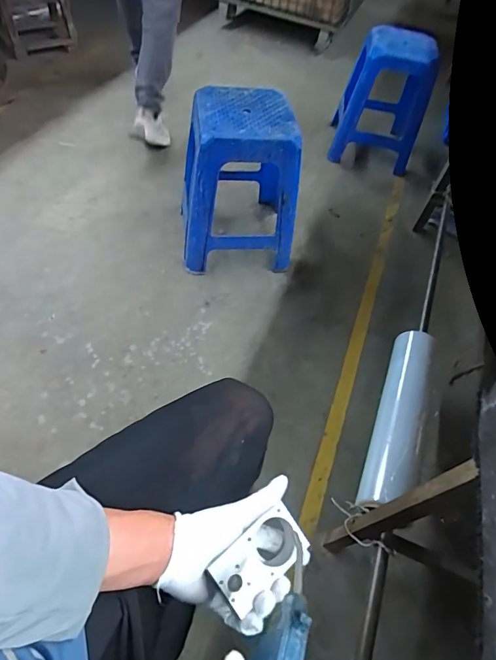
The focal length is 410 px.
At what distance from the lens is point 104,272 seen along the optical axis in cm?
126.1

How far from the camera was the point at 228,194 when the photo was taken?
4.398 feet

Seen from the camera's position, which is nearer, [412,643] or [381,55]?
[412,643]

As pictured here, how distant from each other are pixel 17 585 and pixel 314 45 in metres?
2.00

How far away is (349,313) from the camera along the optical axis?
1.20m

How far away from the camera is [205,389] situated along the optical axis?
19.94 inches

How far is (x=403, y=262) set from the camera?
120.8 cm

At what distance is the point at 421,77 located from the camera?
126.9cm

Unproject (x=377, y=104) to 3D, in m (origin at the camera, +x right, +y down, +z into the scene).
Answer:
(0.447, -0.781, 1.425)

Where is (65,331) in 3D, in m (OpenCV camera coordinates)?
(-0.489, 0.004, 1.105)

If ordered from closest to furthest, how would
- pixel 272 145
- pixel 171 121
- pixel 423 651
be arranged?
pixel 423 651
pixel 272 145
pixel 171 121

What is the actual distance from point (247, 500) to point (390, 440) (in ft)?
1.59

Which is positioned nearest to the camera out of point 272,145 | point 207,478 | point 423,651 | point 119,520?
point 119,520

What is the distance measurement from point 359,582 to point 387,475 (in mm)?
255

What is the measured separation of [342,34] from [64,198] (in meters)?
1.28

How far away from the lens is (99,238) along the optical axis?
4.302 feet

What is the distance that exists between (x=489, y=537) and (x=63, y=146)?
1.68 meters

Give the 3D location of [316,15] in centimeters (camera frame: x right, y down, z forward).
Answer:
(26.7, -123.1, 161.1)

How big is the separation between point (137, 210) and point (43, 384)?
64.0 cm

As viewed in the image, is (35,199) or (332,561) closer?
(332,561)

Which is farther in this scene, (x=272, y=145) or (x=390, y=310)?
(x=390, y=310)

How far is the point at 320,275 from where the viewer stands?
1.25 m

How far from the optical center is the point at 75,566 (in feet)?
1.00
